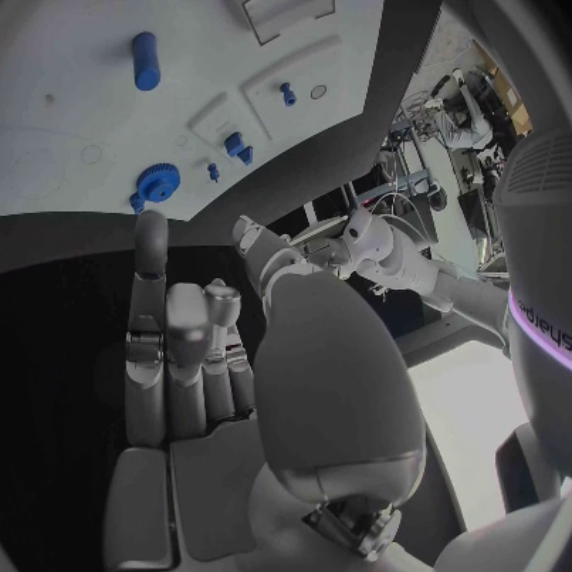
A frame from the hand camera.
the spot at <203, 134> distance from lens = 19 cm
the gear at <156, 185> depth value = 20 cm
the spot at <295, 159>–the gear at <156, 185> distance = 27 cm
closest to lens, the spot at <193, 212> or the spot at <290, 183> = the spot at <193, 212>
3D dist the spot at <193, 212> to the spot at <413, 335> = 276 cm
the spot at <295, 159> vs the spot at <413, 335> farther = the spot at <413, 335>
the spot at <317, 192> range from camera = 62 cm
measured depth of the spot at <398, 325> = 236 cm
